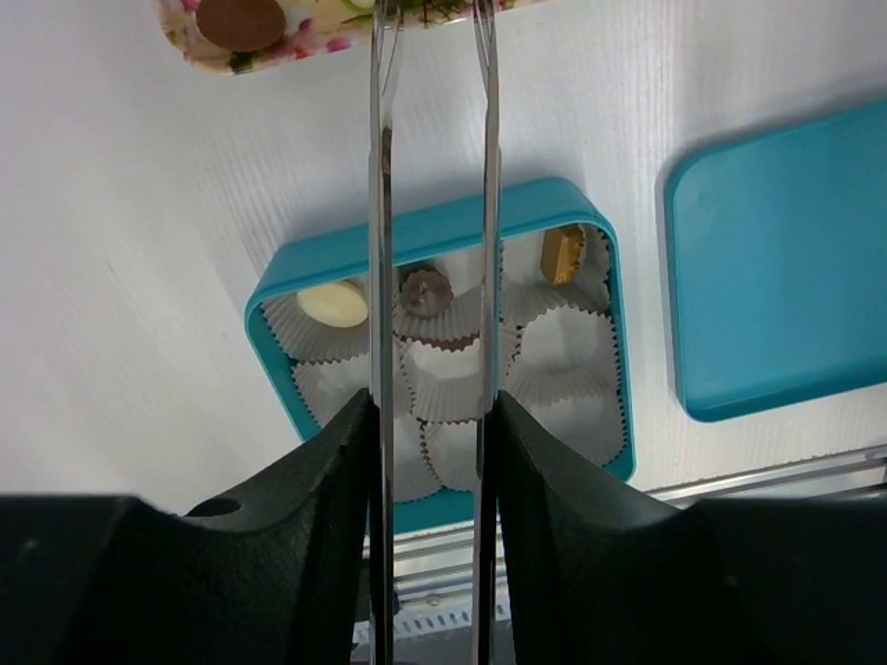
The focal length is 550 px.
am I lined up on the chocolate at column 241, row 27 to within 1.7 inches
No
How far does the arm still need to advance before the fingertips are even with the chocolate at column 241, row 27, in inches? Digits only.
6.5
